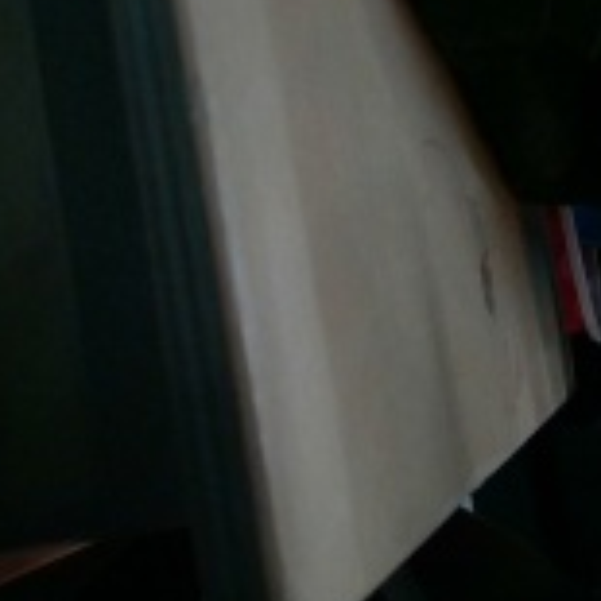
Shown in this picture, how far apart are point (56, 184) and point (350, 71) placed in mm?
39

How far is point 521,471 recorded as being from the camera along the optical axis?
1.471ft

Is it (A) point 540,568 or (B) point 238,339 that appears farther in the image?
(A) point 540,568

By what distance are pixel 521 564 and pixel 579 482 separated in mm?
436

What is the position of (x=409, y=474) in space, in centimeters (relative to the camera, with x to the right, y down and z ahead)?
(1.3, 1.6, 7.5)

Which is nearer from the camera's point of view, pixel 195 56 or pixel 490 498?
pixel 195 56

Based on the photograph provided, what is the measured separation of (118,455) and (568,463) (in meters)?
0.47

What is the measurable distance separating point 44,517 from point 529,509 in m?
0.44

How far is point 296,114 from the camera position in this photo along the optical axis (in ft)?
0.22

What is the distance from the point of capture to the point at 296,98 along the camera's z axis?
67 mm

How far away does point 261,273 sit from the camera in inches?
2.17

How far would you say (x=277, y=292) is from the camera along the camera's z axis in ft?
0.19

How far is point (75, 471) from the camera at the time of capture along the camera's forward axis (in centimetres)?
7.2

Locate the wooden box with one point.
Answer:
(319,265)

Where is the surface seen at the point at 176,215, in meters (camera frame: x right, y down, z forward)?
(-0.011, -0.006, 0.054)

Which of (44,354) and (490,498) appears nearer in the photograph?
(44,354)

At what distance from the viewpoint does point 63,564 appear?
0.15 meters

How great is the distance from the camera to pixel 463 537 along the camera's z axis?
9.2 cm
